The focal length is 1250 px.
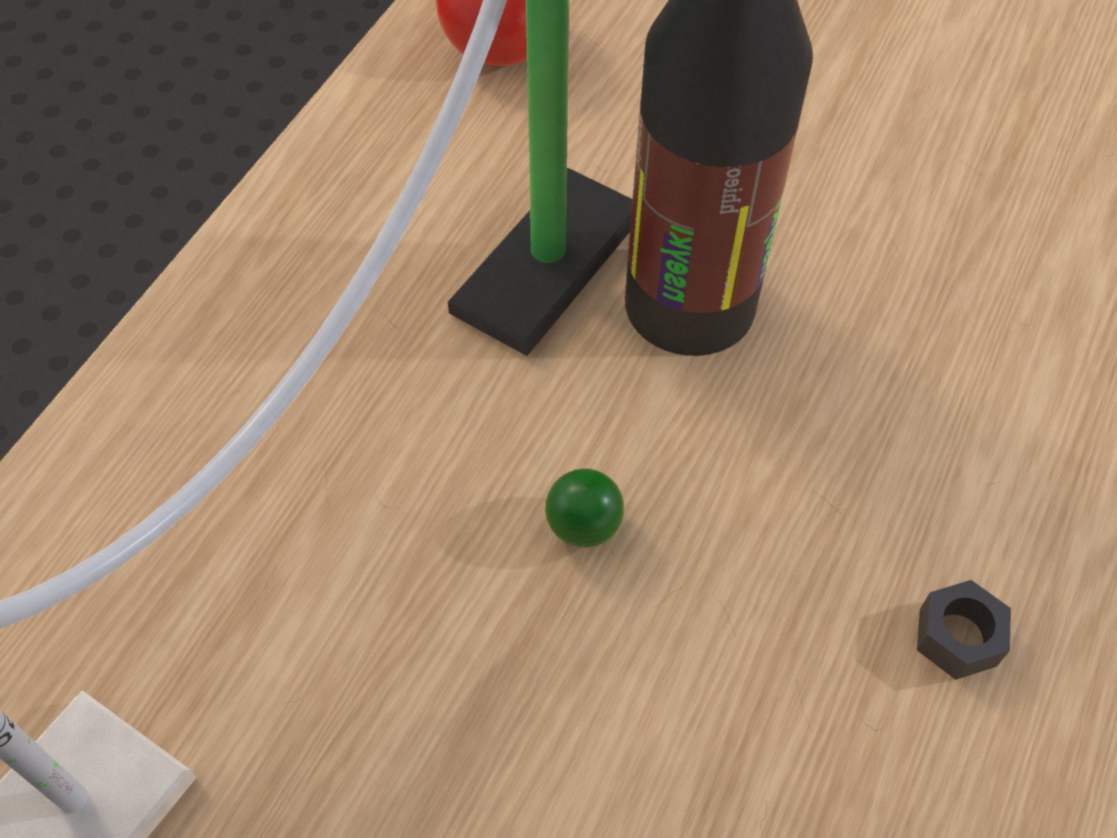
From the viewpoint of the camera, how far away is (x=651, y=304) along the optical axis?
680mm

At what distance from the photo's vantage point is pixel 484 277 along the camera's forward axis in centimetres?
71.3

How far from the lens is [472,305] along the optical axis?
70.2cm

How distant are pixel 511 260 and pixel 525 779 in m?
0.296

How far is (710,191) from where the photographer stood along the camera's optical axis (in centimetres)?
59.0

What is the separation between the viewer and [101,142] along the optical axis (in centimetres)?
181.3

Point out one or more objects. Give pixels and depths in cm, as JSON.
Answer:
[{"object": "nut", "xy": [978, 613], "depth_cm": 60.8}]

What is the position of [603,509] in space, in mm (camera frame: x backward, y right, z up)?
(-610, 22, -44)

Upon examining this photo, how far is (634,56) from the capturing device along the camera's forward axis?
83.4cm

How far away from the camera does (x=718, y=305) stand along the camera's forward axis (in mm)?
666

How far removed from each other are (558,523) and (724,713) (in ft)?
0.393

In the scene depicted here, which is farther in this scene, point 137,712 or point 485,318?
point 485,318

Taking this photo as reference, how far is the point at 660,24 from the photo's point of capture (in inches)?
21.85

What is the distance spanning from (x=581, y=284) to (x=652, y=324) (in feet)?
0.176

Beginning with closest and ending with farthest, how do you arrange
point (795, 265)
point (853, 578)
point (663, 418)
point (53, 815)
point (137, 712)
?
point (53, 815)
point (137, 712)
point (853, 578)
point (663, 418)
point (795, 265)

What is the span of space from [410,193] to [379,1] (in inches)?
61.17

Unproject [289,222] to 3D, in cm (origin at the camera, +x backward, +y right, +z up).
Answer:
(-75.5, -16.2, 11.9)

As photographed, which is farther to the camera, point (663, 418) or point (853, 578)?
point (663, 418)
